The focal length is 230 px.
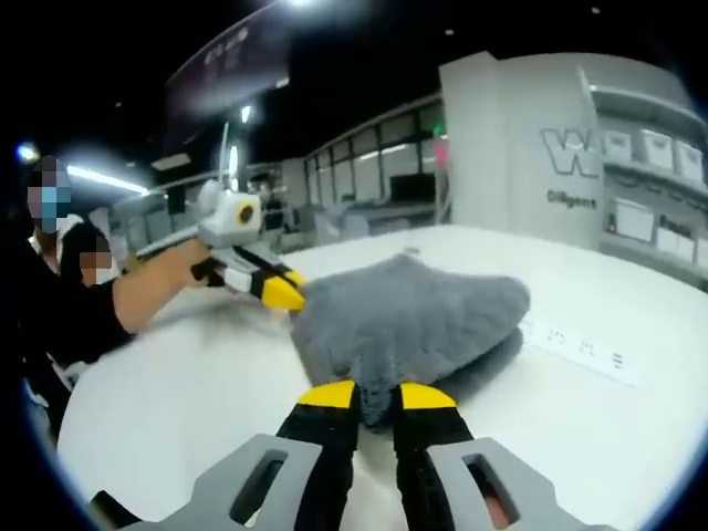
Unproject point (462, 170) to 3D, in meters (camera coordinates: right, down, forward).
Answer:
(1.078, -1.219, 2.349)

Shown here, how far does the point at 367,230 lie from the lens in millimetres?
2138

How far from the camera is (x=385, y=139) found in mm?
3935

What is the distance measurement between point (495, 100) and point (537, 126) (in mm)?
533

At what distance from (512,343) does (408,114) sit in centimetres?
430.6

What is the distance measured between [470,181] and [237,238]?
2.639 metres

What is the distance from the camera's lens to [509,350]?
0.635 feet

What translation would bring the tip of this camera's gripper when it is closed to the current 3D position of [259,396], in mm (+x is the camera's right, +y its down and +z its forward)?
(-103, 45, 35)

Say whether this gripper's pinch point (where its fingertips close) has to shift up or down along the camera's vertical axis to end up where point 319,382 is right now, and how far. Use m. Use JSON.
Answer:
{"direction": "down", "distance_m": 0.032}

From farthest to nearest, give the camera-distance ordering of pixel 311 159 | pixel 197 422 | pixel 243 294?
pixel 311 159 > pixel 243 294 > pixel 197 422

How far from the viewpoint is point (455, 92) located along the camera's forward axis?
2001 mm

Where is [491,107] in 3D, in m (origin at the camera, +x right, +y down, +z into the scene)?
(1.323, -1.826, 1.782)

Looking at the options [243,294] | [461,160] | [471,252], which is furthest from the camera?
[461,160]

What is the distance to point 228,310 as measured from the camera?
326mm

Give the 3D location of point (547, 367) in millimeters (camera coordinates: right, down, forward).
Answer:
(163, 83, 157)

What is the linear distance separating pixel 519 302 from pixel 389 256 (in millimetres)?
404

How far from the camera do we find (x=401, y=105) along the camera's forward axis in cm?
319.7

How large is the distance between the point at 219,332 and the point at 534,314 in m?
0.413

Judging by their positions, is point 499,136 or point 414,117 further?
point 414,117

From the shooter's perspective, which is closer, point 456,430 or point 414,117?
point 456,430

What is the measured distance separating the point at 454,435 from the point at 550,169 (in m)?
2.717

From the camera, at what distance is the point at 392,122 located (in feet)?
12.023

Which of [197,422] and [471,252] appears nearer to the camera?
[197,422]

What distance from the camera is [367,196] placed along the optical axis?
474.4cm

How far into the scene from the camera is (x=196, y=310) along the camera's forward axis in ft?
1.087

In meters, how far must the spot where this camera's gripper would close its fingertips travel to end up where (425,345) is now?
0.026

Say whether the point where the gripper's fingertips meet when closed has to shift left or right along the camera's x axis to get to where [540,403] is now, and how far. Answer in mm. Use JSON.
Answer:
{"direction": "right", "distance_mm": 121}
